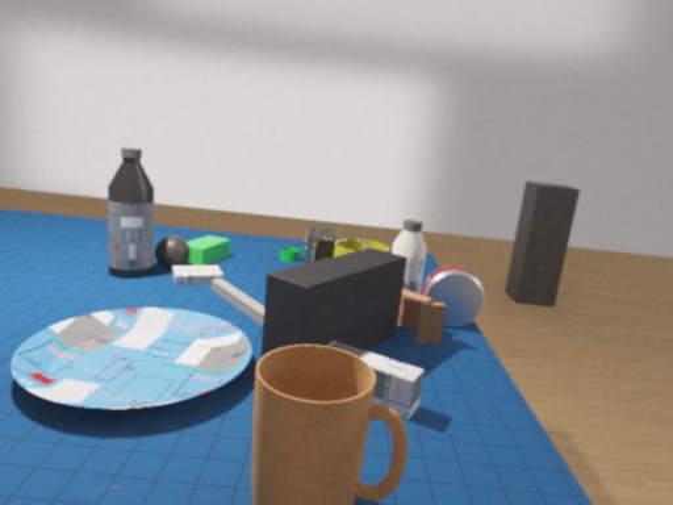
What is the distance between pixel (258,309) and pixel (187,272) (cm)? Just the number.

17.8

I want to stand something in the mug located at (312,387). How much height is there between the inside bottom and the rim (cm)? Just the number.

9.9

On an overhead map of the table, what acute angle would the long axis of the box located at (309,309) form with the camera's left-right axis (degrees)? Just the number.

53

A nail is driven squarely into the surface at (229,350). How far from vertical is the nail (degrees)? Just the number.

31

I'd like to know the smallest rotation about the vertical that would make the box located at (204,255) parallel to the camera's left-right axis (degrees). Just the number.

71

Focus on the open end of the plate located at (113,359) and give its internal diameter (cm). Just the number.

22.2

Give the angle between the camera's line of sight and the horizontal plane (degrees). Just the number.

14

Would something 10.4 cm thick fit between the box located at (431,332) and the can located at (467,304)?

No.

